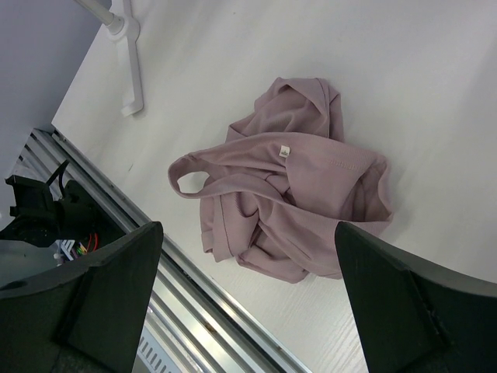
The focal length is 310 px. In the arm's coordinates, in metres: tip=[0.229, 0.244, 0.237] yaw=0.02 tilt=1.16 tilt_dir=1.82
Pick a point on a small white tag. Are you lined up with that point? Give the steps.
Small white tag: at (285, 149)
Going straight down, the gripper lands at: (329, 245)
Error right in the image ≈ -0.044 m
Error up in the image ≈ 0.108 m
Image right, in the arm's axes = (cos(yaw), sin(yaw)) = (cos(0.02), sin(0.02)) = (1.000, 0.020)
Image up, in the arm's axes = (-sin(yaw), cos(yaw)) = (-0.020, 1.000)
Move = error right × image right + error up × image up = -0.044 × (1.000, 0.020) + 0.108 × (-0.020, 1.000) = (-0.046, 0.107) m
New position = tip + move = (0.229, 0.244) + (-0.046, 0.107) = (0.183, 0.351) m
Length of the move = √((-0.046)² + 0.107²) = 0.116 m
Lined up (within 0.02 m)? 0.116 ≥ 0.02, so no
